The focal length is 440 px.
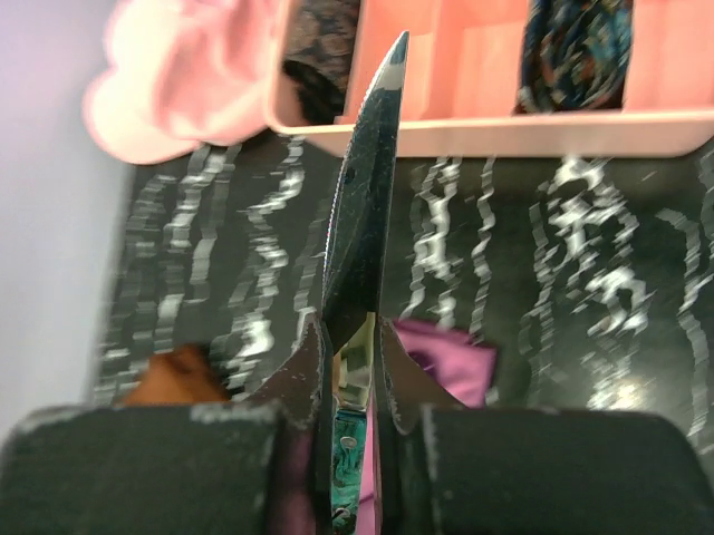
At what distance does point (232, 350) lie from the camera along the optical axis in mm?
428

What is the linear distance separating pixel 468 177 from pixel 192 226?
0.29 metres

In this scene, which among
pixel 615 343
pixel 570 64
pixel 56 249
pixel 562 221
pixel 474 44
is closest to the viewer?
pixel 570 64

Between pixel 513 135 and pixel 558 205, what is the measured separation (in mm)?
72

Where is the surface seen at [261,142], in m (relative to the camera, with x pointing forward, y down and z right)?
(0.440, -0.131, -0.101)

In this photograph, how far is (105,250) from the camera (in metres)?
0.53

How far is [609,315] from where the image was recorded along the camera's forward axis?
292 mm

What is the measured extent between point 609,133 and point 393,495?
0.857 ft

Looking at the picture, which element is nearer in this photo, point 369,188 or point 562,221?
point 369,188

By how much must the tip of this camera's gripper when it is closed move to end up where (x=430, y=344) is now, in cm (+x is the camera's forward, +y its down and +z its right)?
(17.0, 3.4, 5.2)

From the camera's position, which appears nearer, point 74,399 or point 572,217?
point 572,217

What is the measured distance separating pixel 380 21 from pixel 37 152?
0.42 metres

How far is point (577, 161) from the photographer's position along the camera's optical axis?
311 mm

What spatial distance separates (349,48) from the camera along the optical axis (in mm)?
319

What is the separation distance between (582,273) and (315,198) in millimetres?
232

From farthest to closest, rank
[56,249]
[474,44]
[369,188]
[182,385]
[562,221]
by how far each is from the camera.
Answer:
[56,249] → [182,385] → [474,44] → [562,221] → [369,188]

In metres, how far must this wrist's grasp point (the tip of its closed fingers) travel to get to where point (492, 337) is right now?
0.20

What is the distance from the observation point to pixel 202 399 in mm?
403

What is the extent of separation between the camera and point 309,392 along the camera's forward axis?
0.08 m

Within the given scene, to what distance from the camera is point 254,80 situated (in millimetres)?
416

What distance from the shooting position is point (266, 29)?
416 mm

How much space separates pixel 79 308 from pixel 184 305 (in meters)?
0.18

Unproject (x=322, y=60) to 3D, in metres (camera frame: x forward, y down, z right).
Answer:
(0.312, -0.152, -0.028)

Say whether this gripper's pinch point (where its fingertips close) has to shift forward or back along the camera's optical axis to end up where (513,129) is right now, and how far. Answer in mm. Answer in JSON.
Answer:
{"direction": "forward", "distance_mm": 112}

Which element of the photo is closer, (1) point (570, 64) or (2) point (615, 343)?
(1) point (570, 64)

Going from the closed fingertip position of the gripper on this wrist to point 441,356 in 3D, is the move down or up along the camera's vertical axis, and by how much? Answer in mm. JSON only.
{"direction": "down", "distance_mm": 41}

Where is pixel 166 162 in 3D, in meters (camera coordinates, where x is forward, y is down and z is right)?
(0.499, -0.127, -0.224)
